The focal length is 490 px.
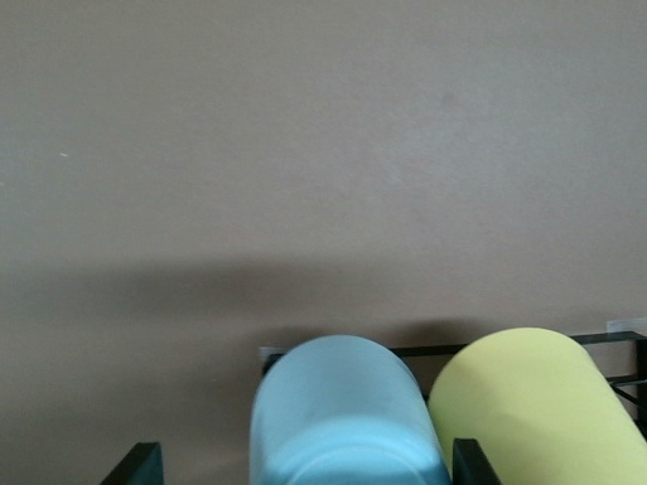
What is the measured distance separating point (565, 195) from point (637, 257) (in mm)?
59

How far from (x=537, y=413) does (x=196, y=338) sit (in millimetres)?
198

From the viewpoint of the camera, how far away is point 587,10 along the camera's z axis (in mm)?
276

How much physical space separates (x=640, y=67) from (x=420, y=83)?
127mm

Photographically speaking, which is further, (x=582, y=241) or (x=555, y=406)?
(x=582, y=241)

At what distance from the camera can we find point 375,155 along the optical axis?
0.282m

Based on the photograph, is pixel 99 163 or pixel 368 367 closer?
pixel 368 367

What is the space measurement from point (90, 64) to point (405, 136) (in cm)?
18.1

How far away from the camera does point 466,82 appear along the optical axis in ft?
0.915

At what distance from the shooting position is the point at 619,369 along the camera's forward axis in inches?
11.29

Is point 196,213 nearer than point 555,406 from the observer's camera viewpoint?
No

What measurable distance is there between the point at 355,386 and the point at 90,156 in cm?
21.1

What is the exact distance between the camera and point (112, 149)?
0.929 feet

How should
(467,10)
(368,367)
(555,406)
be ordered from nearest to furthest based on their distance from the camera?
(555,406), (368,367), (467,10)

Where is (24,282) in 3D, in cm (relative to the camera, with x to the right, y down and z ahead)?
(-17.4, 2.4, 28.9)

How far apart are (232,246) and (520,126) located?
0.180 metres

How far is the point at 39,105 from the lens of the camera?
11.10 inches

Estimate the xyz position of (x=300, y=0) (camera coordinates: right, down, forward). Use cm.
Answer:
(-1.2, -13.4, 27.7)

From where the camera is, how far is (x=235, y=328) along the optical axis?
289 millimetres

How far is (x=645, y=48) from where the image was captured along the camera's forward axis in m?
0.277

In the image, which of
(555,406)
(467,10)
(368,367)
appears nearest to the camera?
(555,406)

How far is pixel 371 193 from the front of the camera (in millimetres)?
283

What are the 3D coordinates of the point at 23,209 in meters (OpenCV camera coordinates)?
(-0.172, -0.019, 0.286)
